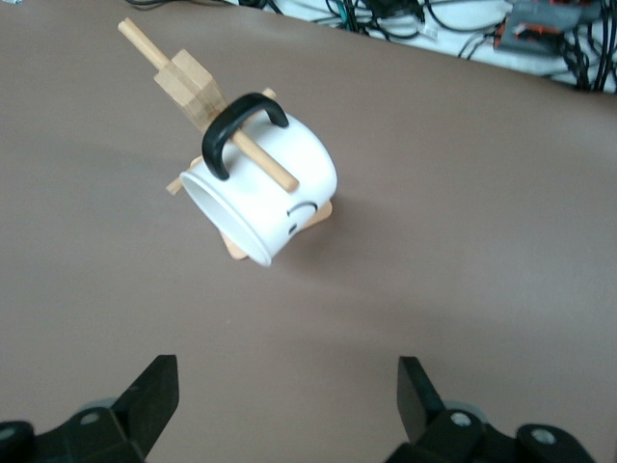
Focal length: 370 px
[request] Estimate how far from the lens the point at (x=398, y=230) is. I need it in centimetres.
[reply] around 54.6 cm
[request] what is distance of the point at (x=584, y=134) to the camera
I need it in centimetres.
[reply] around 55.2 cm
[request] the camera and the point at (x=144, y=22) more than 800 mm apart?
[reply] no
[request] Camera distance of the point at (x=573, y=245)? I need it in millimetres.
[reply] around 543 mm
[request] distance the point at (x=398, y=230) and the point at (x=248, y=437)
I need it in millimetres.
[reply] around 367 mm
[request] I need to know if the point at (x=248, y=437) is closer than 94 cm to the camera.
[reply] yes
